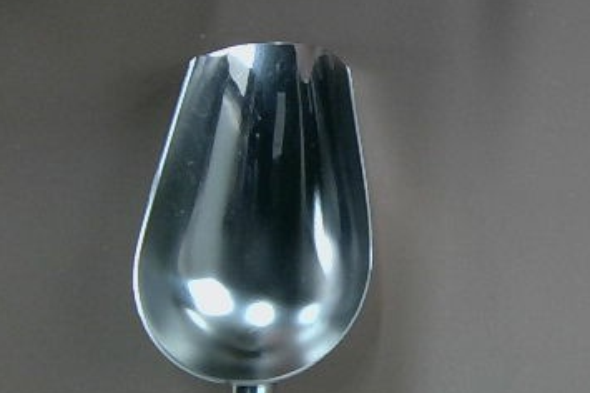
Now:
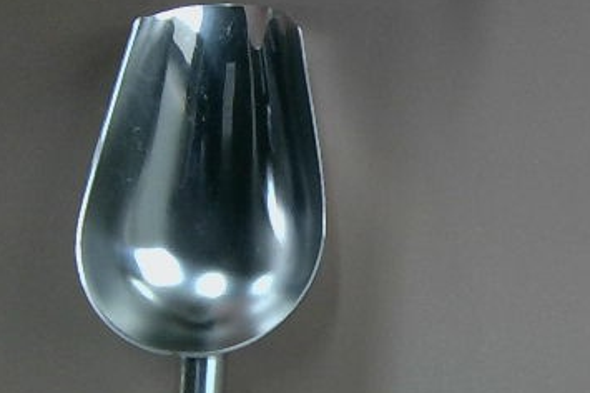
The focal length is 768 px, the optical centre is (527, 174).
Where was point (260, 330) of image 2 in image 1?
[308, 360]
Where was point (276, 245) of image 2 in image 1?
[323, 275]
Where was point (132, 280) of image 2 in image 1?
[185, 310]
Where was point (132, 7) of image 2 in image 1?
[186, 46]
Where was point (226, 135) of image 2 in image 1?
[276, 169]
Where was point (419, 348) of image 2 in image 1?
[458, 376]
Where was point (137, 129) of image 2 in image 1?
[191, 163]
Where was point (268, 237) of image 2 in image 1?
[315, 267]
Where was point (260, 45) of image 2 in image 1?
[308, 79]
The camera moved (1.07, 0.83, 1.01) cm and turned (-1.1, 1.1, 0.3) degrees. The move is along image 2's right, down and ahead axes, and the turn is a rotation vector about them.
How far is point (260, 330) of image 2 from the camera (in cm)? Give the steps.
Match in image 1: (308, 360)
Lens distortion: small
Without the rotation = (308, 360) rotated by (1.1, -1.1, -0.3) degrees = (294, 347)
Shift in x = 294 - 260 = 34 px
Pixels from centre = 294 - 527 = -233 px
Depth = (focal length * move right - pixels from centre * move ahead) / shift = (768 * 1.07 - (-233) * 1.01) / 34 = (821.76 - (-235.33)) / 34 = 1057.09 / 34 = 31.1 cm
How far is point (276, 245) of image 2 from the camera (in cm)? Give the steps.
Match in image 1: (323, 275)
Lens distortion: small
Without the rotation = (323, 275) rotated by (1.1, -1.1, -0.3) degrees = (308, 262)
Shift in x = 308 - 276 = 32 px
Pixels from centre = 308 - 527 = -219 px
Depth = (focal length * move right - pixels from centre * move ahead) / shift = (768 * 1.07 - (-219) * 1.01) / 32 = (821.76 - (-221.19)) / 32 = 1042.95 / 32 = 32.6 cm
